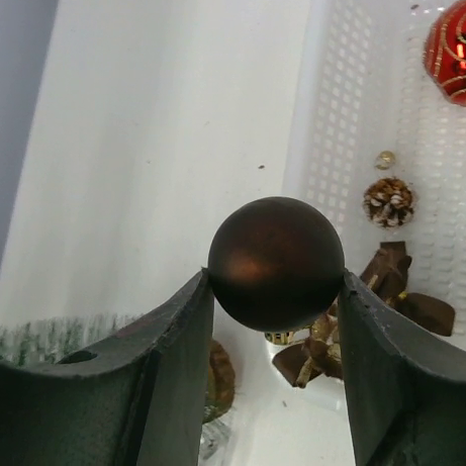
**For a person standing where the camera is and facing the same way, which hand, left or right, is nearer to the white perforated basket at (341, 131)?**
Right

**Suppose a robot drags the white perforated basket at (341, 131) a little to the left. Relative to the image, is that away from the centre or toward the centre?**
Toward the centre

